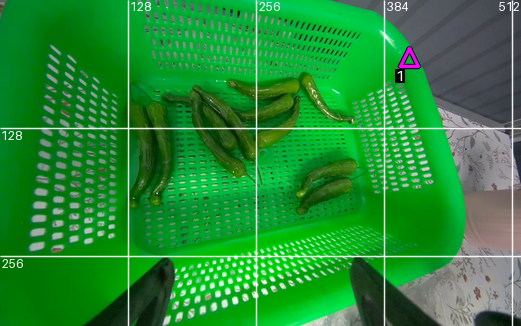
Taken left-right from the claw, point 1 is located 0.184 m right.
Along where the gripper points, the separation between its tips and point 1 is 0.192 m.
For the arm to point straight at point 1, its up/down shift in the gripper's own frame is 0.096 m up.
